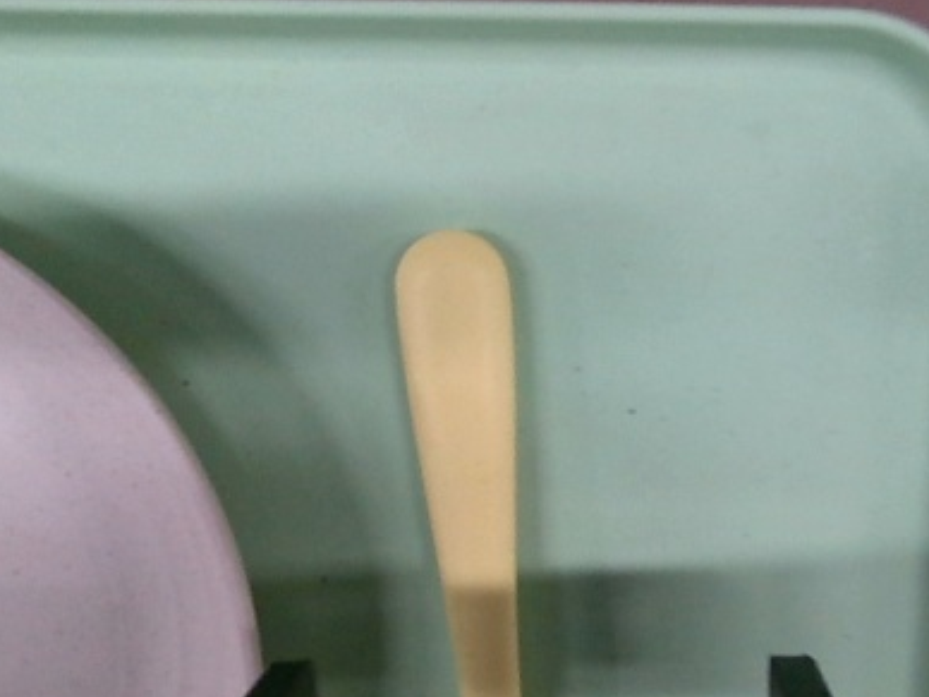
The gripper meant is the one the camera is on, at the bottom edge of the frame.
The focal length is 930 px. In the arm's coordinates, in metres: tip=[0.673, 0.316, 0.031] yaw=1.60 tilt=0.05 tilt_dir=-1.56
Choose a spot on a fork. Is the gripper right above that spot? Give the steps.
Fork: at (477, 564)
Going straight down, the gripper lands at: (558, 616)
Error right in the picture ≈ -0.016 m
Error up in the picture ≈ 0.013 m
Picture right, in the arm's axes = (cos(yaw), sin(yaw)) = (cos(1.60), sin(1.60)) = (-0.029, 1.000)
Picture up, in the arm's axes = (-sin(yaw), cos(yaw)) = (-1.000, -0.029)
Move = error right * picture right + error up * picture up = -0.016 * (-0.029, 1.000) + 0.013 * (-1.000, -0.029) = (-0.013, -0.016) m
Target = tip + move = (0.673, 0.316) + (-0.013, -0.016) = (0.660, 0.300) m
Distance to move = sqrt((-0.013)^2 + (-0.016)^2) = 0.021 m
Lined up (within 0.02 m)? 0.021 >= 0.02, so no
